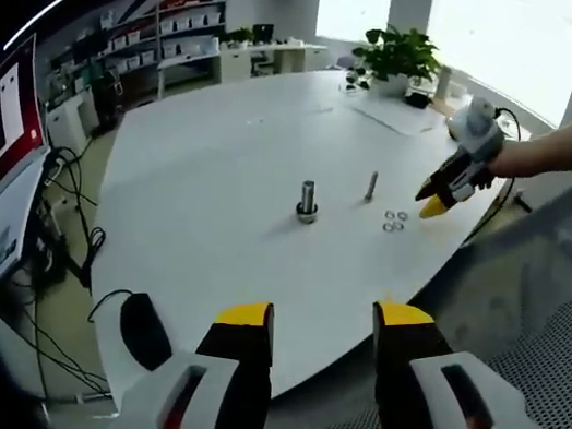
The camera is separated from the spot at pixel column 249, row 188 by 43.0 centimeters.
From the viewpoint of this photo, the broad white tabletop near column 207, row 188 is 43.3 centimeters away.
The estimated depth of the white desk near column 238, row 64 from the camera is 247.9 centimeters.
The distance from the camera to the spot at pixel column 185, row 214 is 38.5 centimeters.
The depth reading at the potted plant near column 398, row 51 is 73.4 centimeters.
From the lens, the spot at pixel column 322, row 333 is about 24.7 centimeters away.
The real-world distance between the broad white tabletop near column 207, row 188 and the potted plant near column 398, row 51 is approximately 95.7 centimeters.
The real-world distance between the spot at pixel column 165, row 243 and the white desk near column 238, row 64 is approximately 292.3 centimeters.
